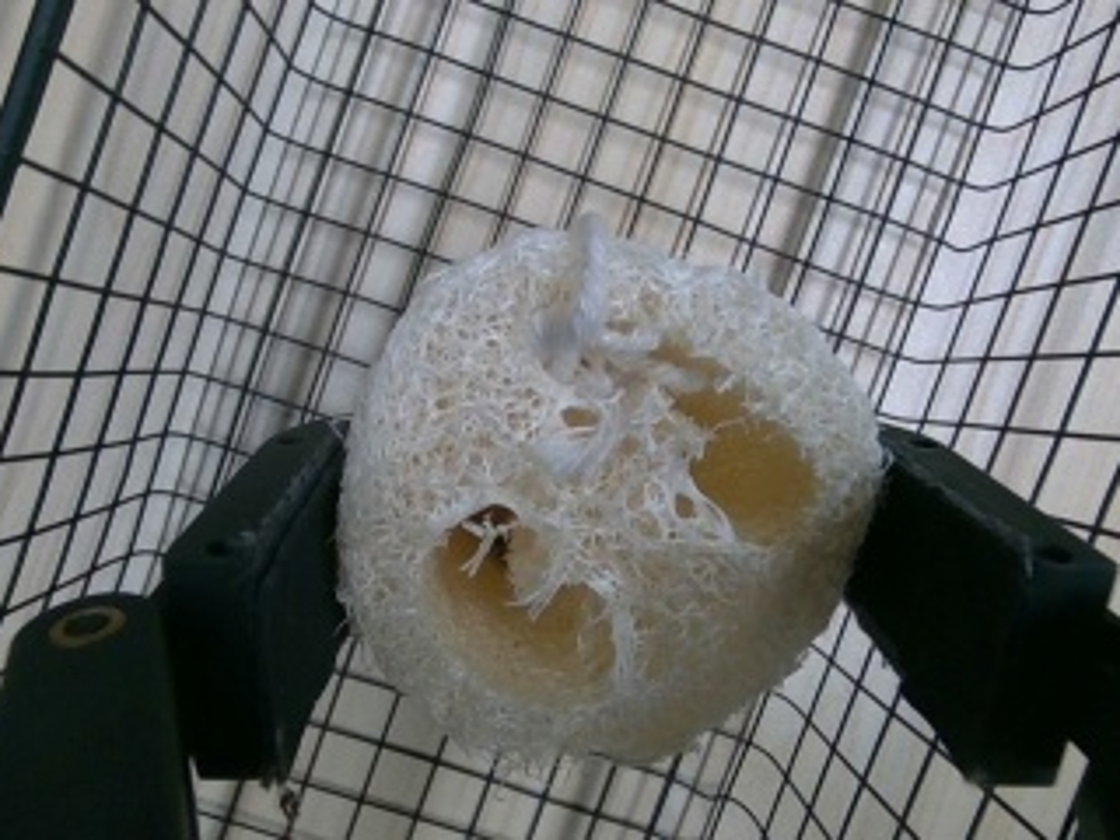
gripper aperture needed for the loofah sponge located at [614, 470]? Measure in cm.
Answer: ~5.7 cm
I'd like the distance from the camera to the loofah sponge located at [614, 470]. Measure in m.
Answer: ~0.077 m
